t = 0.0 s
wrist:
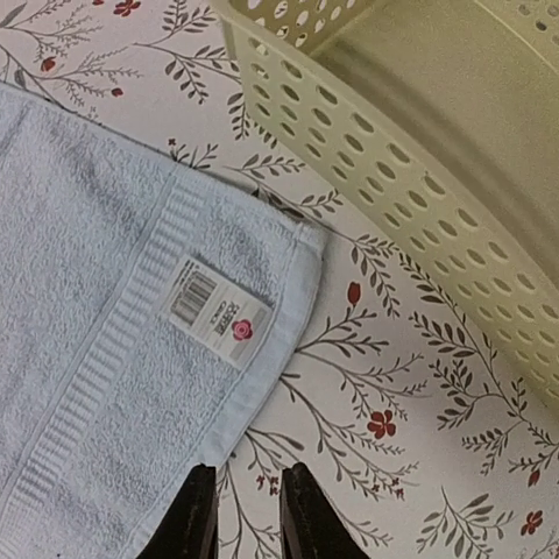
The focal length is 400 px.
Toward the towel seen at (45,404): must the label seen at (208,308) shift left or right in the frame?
left
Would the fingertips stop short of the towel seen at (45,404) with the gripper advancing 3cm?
yes
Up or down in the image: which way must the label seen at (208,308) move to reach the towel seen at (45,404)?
down
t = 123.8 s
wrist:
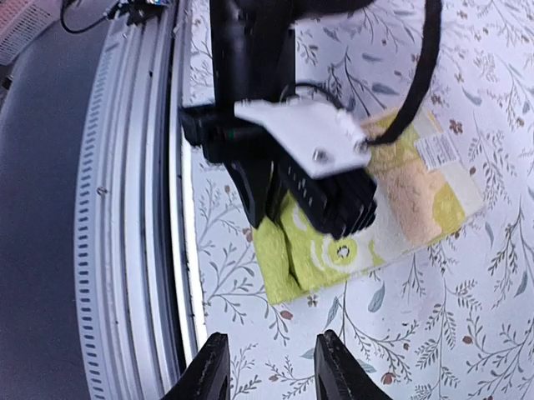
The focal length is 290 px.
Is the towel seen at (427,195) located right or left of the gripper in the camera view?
right
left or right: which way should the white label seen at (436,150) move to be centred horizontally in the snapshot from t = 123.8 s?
left
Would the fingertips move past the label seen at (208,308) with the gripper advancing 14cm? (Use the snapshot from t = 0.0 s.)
yes
